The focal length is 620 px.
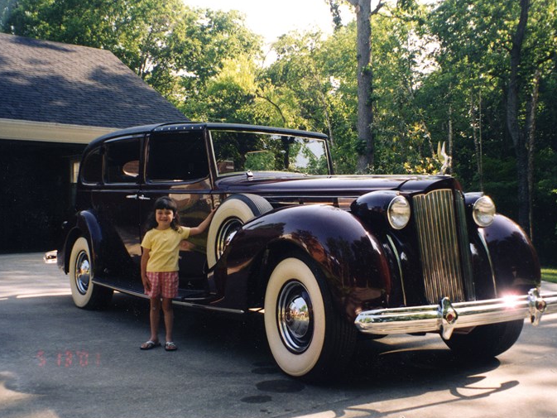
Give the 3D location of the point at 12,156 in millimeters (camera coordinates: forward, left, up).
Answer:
(14624, 6294, 1251)

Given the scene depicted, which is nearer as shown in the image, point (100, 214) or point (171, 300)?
point (171, 300)

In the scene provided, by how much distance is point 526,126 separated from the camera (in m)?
24.0

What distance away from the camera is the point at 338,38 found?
3637 centimetres

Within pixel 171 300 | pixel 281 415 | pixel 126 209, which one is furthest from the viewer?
pixel 126 209

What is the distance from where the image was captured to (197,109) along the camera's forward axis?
31.9m

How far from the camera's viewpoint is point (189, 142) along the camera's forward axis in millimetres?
5636

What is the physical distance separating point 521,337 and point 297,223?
2.74 meters

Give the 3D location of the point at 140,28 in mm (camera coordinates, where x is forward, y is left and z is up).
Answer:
(32462, 7247, 9460)

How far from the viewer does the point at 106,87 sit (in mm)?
16873

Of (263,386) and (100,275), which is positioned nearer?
(263,386)

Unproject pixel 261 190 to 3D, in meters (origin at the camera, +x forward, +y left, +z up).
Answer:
(5.02, 0.13, 0.15)

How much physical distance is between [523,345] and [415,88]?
21.1m

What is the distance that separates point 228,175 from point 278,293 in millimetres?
1638

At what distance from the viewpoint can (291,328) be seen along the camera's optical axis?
13.3 feet

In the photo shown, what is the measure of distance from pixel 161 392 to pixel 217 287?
1.00m

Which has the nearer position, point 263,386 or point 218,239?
point 263,386

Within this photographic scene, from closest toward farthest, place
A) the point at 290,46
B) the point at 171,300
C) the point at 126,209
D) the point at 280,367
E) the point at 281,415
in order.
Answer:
1. the point at 281,415
2. the point at 280,367
3. the point at 171,300
4. the point at 126,209
5. the point at 290,46

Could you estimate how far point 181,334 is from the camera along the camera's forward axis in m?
5.43

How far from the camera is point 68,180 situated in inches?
606

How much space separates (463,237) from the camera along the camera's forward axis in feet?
13.6

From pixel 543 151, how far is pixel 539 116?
1.48 meters

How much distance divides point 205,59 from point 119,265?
33612mm
